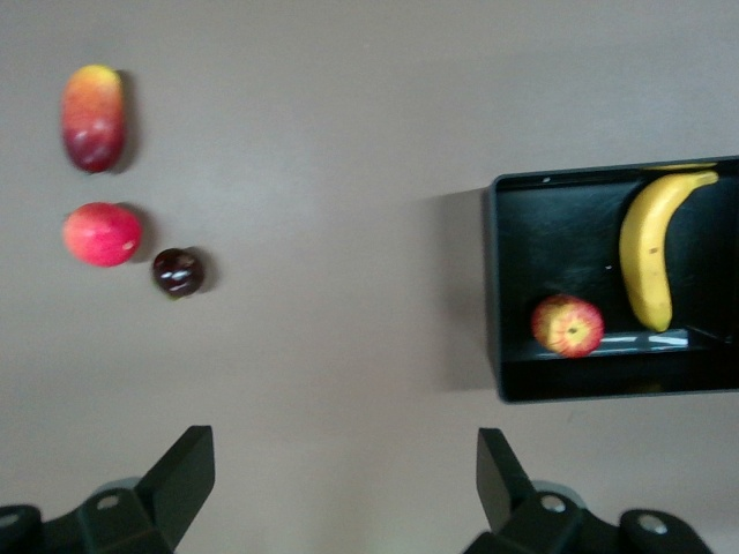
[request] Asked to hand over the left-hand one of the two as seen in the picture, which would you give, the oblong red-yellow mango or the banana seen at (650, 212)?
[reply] The oblong red-yellow mango.
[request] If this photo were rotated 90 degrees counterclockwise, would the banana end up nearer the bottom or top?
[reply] Top.
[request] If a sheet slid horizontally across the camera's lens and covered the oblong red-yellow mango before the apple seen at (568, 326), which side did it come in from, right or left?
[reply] Left.
